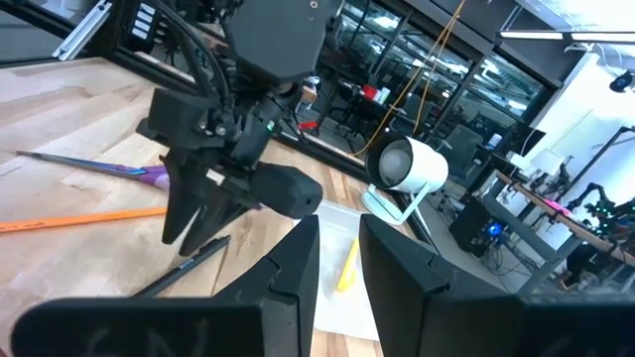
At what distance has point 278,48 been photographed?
0.214 m

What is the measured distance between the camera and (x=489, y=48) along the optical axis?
4.264 metres

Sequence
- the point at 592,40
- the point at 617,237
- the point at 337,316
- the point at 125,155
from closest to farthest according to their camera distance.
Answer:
the point at 337,316 → the point at 125,155 → the point at 617,237 → the point at 592,40

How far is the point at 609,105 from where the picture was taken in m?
3.462

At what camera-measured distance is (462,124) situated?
4424mm

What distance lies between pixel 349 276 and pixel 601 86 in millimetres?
4850

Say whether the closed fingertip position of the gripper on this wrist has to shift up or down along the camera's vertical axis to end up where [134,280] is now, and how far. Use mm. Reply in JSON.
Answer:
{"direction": "down", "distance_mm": 66}

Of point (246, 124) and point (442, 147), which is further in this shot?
point (442, 147)

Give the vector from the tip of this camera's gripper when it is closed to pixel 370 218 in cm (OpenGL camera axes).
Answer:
(0.6, 0.6, 0.7)

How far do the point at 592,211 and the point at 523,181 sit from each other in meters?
0.638

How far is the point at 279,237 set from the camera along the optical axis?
16.65 inches

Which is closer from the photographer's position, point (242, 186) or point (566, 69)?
point (242, 186)

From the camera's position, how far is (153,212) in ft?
1.112

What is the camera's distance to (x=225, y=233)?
374 mm

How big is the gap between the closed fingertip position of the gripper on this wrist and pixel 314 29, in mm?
162

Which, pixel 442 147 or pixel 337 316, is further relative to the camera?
pixel 442 147

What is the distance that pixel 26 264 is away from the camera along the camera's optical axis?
0.758 feet

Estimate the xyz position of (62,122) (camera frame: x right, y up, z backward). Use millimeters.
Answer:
(-325, 71, -406)

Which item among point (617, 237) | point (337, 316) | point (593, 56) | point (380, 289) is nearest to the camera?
point (380, 289)

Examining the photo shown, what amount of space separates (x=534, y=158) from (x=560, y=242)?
3.121 feet

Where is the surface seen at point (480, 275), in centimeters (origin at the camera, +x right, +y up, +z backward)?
(154.6, -91.8, -301.9)

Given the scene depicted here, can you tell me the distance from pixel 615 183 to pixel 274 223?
4305 mm

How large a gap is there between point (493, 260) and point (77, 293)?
149.98 inches

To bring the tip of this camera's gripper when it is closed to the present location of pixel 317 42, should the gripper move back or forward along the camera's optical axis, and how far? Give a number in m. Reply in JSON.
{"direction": "forward", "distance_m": 0.110}

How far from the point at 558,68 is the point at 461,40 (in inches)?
55.62

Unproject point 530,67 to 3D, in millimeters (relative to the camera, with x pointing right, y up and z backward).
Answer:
(2926, 1508, -4369)

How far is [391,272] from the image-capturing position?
0.078m
